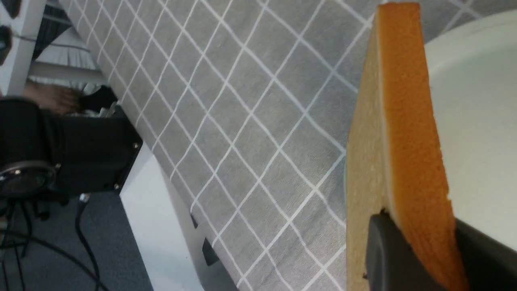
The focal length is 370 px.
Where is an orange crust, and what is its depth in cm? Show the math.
Pixel: (421, 207)
Opposite edges: (387, 153), (439, 144)
Size in pixels = √((439 − 387)² + (153 − 144)²) = 53 px
Actual size ≈ 1.6 cm
Depth = focal length × actual size / size in pixels = 370 × 1.6 / 53 = 11.2 cm
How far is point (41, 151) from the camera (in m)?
0.407
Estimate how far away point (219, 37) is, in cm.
37.6
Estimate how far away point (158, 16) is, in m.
0.448
